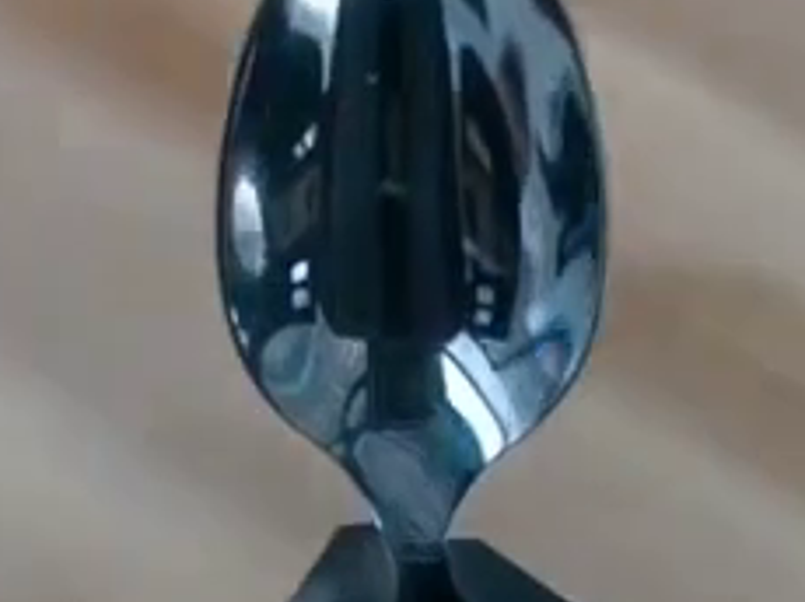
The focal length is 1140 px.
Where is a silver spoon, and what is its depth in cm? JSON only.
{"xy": [407, 162], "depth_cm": 9.7}
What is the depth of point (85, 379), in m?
0.16
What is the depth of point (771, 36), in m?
0.16
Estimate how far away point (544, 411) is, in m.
0.11
